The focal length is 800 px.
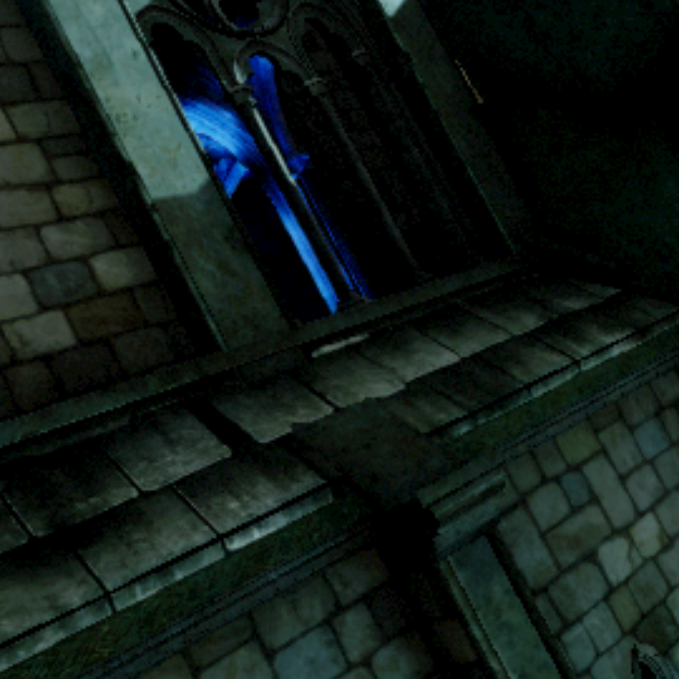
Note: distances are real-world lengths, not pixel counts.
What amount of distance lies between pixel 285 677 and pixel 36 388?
8.69 feet

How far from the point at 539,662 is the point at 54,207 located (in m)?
4.81

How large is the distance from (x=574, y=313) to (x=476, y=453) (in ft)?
7.18

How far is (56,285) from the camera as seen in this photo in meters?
6.38

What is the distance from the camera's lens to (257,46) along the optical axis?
8.15 metres

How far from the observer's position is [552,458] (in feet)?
20.5

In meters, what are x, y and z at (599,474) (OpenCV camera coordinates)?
(2.20, 1.14, 6.37)

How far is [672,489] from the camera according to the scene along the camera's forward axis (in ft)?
21.8

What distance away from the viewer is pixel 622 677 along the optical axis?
18.6 ft

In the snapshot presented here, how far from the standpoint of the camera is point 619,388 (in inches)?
267

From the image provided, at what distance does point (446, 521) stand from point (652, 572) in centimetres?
260

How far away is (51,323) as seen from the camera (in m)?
6.25

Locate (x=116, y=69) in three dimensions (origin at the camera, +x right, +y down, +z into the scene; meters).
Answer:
(-1.61, -2.05, 6.84)

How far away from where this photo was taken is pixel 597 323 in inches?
277

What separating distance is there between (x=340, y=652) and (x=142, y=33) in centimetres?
507

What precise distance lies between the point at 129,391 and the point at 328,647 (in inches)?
85.3

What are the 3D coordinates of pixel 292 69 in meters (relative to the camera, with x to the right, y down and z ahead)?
(-0.34, -2.59, 8.23)

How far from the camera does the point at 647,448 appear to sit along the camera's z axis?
672 centimetres
